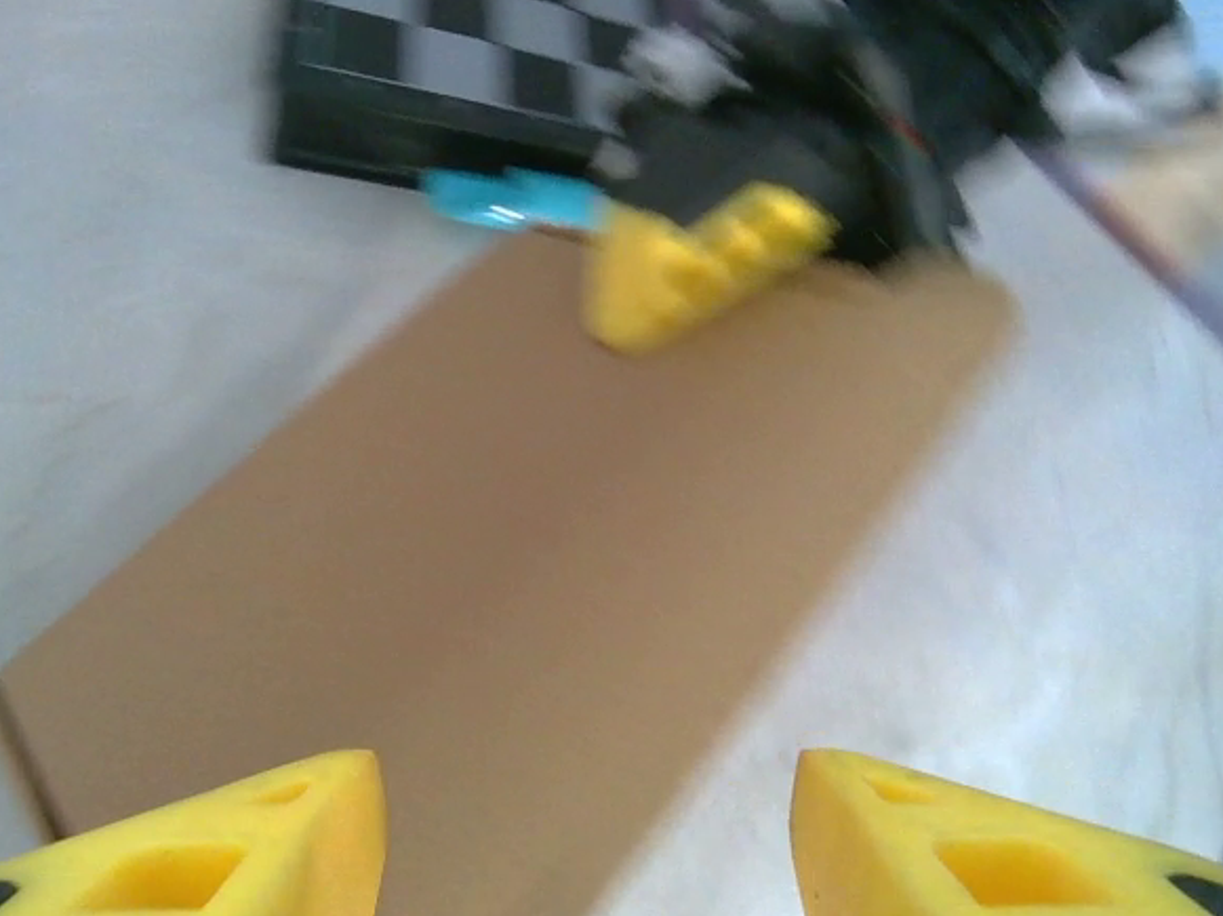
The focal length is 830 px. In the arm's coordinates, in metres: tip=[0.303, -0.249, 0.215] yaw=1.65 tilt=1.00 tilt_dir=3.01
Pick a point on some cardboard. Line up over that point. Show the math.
Cardboard: pixel (516, 565)
Where the gripper would land: (465, 859)
Offset right in the image ≈ 0.010 m
Offset up in the image ≈ 0.064 m
Image right, in the arm's axes = (cos(yaw), sin(yaw)) = (cos(1.65), sin(1.65)) = (-0.079, 0.997)
Image up, in the arm's axes = (-sin(yaw), cos(yaw)) = (-0.997, -0.079)
Move = offset right × image right + offset up × image up = 0.010 × (-0.079, 0.997) + 0.064 × (-0.997, -0.079) = (-0.065, 0.005) m
Target = tip + move = (0.303, -0.249) + (-0.065, 0.005) = (0.238, -0.244) m
Length of the move = √((-0.065)² + 0.005²) = 0.065 m
Lined up before moving (within 0.02 m)? 0.065 ≥ 0.02, so no
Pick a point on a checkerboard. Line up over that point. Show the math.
Checkerboard: pixel (502, 62)
Where the gripper would land: (465, 859)
Offset right in the image ≈ 0.008 m
Offset up in the image ≈ 0.338 m
Image right, in the arm's axes = (cos(yaw), sin(yaw)) = (cos(1.65), sin(1.65)) = (-0.079, 0.997)
Image up, in the arm's axes = (-sin(yaw), cos(yaw)) = (-0.997, -0.079)
Move = offset right × image right + offset up × image up = 0.008 × (-0.079, 0.997) + 0.338 × (-0.997, -0.079) = (-0.338, -0.019) m
Target = tip + move = (0.303, -0.249) + (-0.338, -0.019) = (-0.035, -0.268) m
Length of the move = √((-0.338)² + (-0.019)²) = 0.339 m
Lined up before moving (within 0.02 m)? 0.339 ≥ 0.02, so no
